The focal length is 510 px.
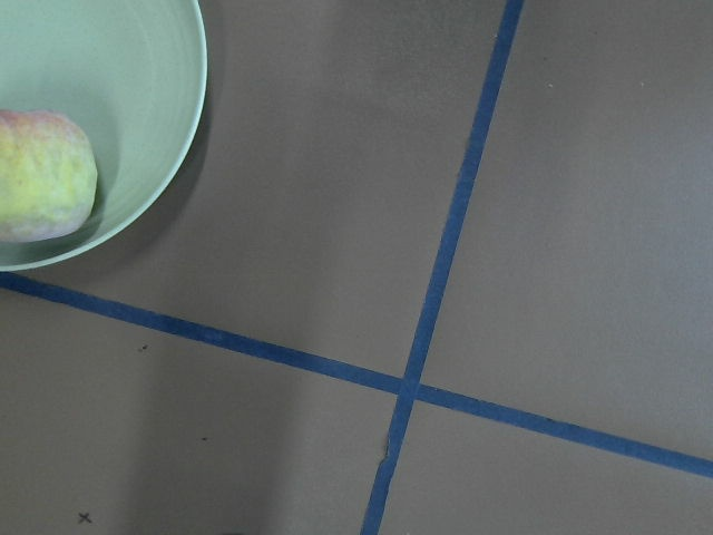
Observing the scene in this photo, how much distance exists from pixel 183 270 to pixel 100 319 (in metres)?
0.06

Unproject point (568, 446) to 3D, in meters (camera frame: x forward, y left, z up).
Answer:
(0.312, -0.128, -0.110)

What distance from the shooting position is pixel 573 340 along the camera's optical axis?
0.31m

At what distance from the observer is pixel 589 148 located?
314 mm

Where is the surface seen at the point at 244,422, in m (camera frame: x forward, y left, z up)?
(0.309, 0.068, -0.094)

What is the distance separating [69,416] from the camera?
0.31 m

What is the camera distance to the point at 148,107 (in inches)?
11.70

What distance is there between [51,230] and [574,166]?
295 millimetres

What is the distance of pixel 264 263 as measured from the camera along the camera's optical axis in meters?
0.31

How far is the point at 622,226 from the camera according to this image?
1.031 feet

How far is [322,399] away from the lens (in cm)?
31.0

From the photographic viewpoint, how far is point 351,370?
0.31 m

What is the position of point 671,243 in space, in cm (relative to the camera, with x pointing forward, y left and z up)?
(31.5, -19.2, 1.4)

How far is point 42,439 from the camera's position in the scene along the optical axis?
307mm

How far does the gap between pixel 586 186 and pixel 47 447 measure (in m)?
0.36

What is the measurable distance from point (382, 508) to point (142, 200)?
0.23 metres

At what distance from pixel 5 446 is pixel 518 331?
0.32 meters

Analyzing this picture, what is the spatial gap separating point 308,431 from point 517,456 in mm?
128
